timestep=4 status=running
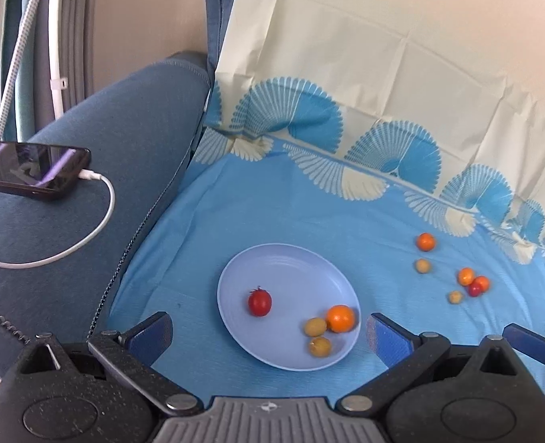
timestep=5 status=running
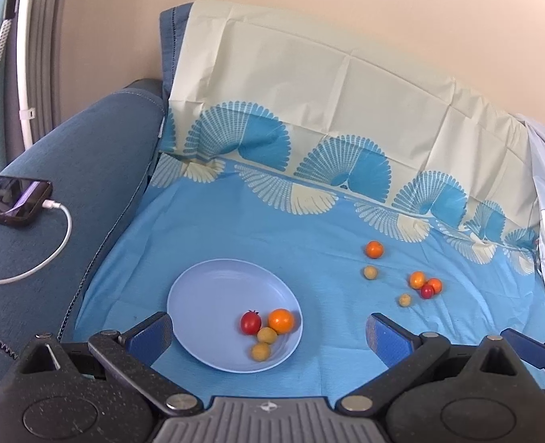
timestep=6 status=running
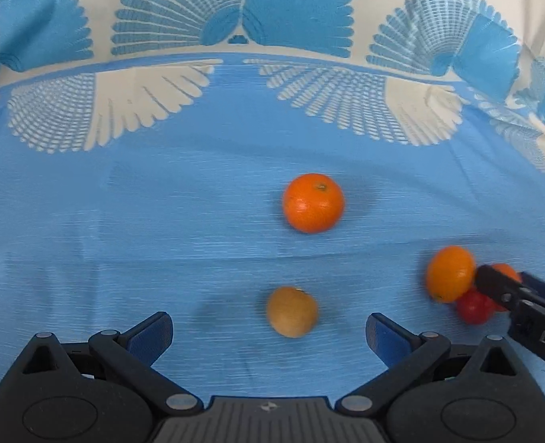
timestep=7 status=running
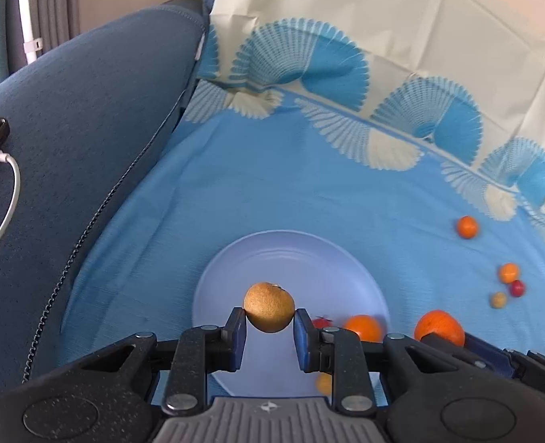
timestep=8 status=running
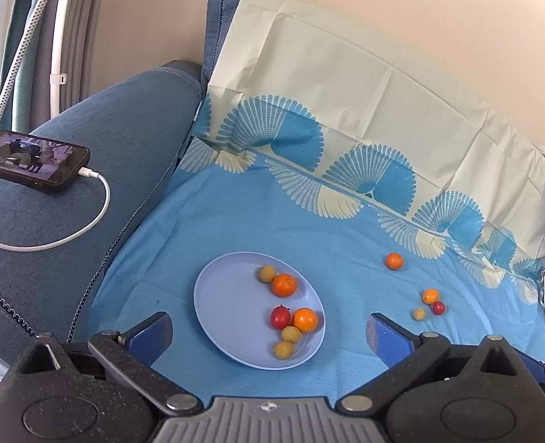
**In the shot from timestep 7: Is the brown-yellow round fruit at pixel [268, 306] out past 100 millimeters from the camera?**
Yes.

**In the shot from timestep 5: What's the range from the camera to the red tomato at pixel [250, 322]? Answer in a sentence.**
The camera sees the red tomato at pixel [250, 322] at a depth of 388 millimeters.

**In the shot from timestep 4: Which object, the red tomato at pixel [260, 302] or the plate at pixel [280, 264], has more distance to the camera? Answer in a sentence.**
Between the red tomato at pixel [260, 302] and the plate at pixel [280, 264], the more distant from the lens is the plate.

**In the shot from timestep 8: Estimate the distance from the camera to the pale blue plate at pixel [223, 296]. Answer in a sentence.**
The photo places the pale blue plate at pixel [223, 296] at a depth of 405 millimeters.

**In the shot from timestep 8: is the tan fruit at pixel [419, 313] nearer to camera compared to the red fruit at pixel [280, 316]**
No.

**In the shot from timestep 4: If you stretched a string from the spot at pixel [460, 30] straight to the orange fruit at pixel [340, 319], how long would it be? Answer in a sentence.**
The real-world distance between the spot at pixel [460, 30] and the orange fruit at pixel [340, 319] is approximately 721 millimeters.

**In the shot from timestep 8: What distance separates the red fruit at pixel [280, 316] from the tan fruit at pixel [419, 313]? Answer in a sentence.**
Between the red fruit at pixel [280, 316] and the tan fruit at pixel [419, 313], the distance is 301 millimeters.

